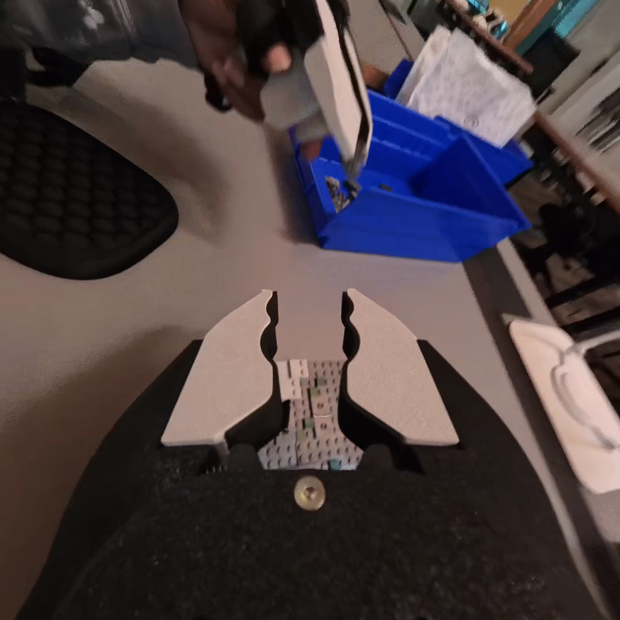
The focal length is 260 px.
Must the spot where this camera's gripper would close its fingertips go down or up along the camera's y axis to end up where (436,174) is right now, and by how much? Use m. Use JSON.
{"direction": "up", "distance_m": 0.237}

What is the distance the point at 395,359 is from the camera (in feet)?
0.279

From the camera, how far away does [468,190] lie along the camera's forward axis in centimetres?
42.2

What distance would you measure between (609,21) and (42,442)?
6.480 m

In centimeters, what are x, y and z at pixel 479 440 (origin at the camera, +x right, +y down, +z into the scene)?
(4.0, 3.1, 6.2)

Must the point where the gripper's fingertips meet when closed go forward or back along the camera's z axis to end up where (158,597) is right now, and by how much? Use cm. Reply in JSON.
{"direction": "back", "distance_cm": 10.6}

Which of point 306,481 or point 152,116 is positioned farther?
point 152,116

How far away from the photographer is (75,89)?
0.283 m

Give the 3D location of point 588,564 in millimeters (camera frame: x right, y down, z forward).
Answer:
(276, 252, 258)

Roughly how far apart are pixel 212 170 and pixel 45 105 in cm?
16.1

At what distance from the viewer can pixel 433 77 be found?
0.485 metres

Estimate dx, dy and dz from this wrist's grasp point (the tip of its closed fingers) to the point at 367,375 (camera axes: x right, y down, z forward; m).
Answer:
(0.017, 0.028, -0.065)

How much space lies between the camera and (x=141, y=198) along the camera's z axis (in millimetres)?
231

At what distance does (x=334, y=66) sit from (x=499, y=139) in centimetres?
61.8

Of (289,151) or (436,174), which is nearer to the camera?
(289,151)

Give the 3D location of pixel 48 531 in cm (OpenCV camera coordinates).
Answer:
(-13.7, 11.6, 13.7)

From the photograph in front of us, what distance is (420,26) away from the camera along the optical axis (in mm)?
2851

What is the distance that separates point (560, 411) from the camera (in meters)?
0.351

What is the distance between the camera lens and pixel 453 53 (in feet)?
1.489

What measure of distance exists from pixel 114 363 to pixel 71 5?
0.803 ft

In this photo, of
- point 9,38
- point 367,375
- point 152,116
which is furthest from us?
point 152,116

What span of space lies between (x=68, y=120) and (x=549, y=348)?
2.268 feet

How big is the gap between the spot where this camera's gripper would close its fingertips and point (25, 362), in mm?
185

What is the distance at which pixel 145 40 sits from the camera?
194 mm

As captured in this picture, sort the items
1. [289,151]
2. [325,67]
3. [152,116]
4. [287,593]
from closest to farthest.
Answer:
[287,593] → [325,67] → [152,116] → [289,151]

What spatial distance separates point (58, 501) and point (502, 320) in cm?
52.0
